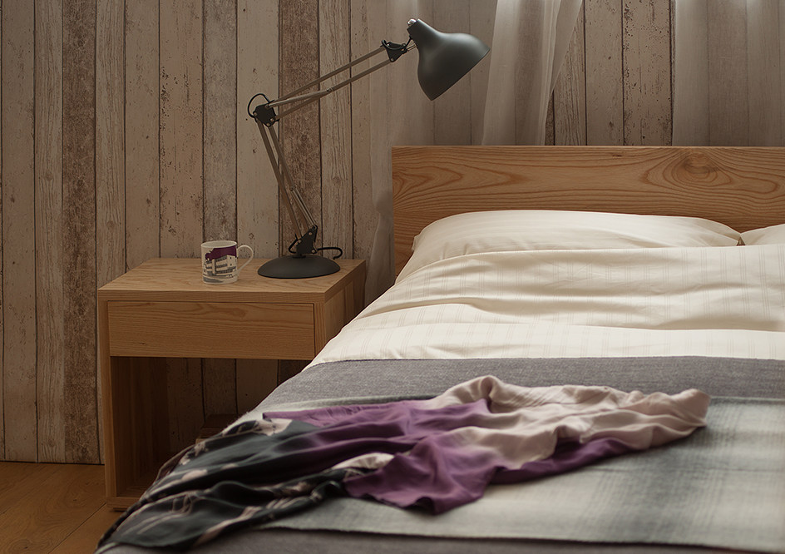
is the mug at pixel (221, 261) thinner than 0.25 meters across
Yes
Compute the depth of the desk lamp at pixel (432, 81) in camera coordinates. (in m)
2.18 meters
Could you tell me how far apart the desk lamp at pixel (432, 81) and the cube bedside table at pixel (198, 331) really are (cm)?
70 centimeters
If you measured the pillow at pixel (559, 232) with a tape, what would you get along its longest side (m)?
0.62 meters
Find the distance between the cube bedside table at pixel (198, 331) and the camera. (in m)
2.29 meters
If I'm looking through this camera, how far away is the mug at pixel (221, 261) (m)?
2.31 meters
